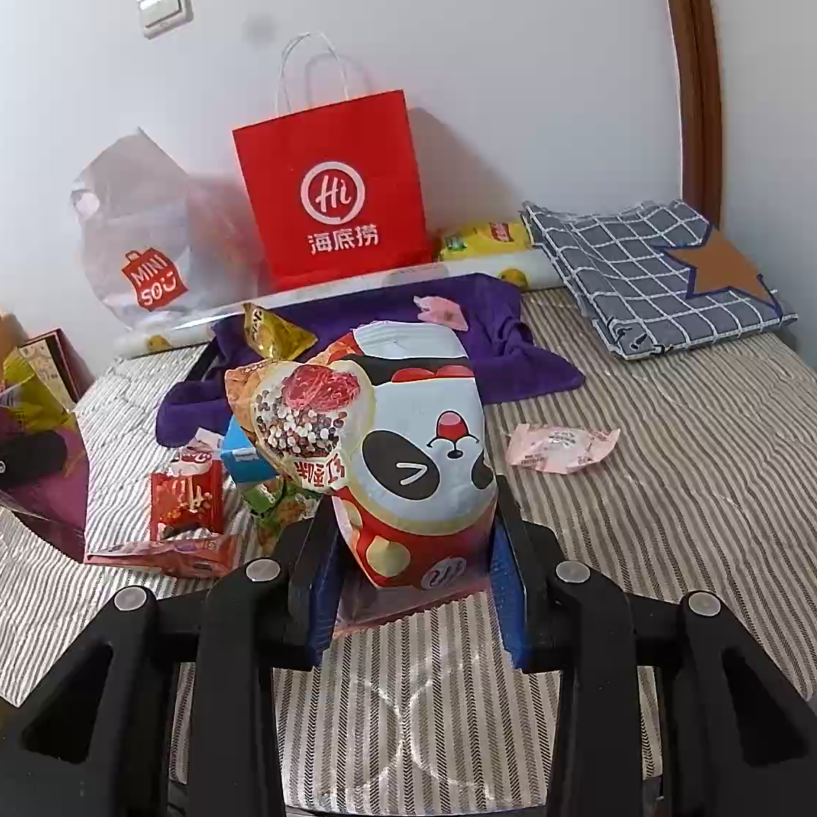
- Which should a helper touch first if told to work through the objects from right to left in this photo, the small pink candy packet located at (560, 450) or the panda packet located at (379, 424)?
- The small pink candy packet
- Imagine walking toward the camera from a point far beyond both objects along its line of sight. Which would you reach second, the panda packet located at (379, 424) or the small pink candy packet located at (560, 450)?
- The panda packet
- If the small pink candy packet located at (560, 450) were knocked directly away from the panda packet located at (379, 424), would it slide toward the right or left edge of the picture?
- Right
